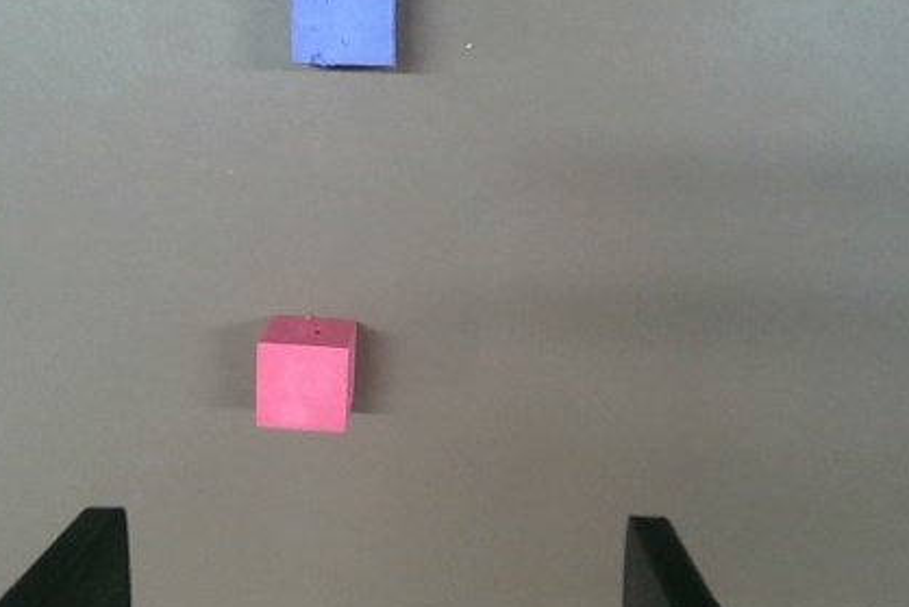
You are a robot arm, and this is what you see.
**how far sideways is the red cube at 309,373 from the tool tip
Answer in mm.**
Left 69 millimeters

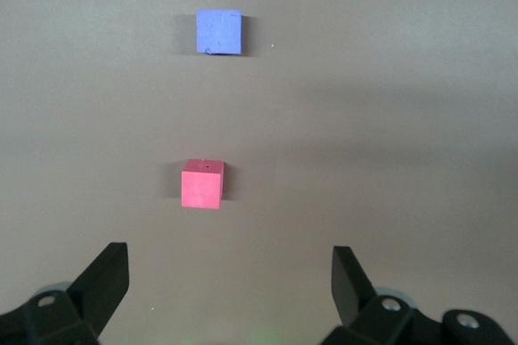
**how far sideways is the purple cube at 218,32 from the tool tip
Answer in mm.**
Left 37 millimeters

